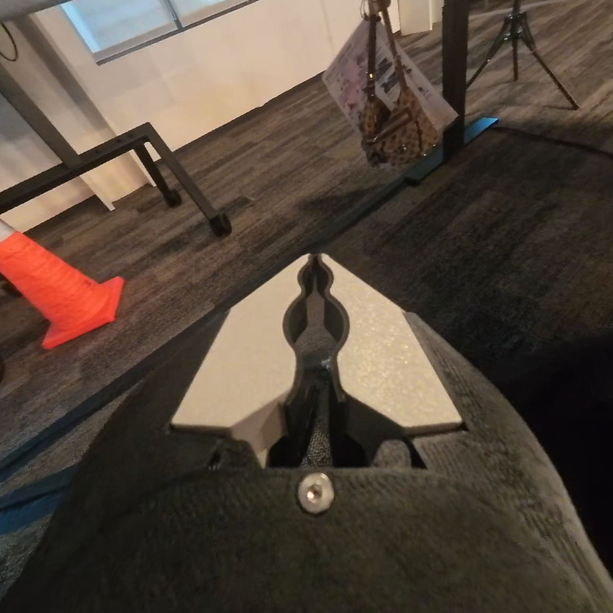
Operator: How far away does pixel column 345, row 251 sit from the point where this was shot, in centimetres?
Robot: 110 centimetres
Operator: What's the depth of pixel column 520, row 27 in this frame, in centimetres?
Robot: 120 centimetres
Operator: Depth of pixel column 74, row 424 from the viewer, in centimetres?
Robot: 98 centimetres
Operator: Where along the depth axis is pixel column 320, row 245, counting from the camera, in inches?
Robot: 46 inches
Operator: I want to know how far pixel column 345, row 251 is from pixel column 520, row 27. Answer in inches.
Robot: 51 inches
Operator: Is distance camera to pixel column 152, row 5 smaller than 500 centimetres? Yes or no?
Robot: Yes
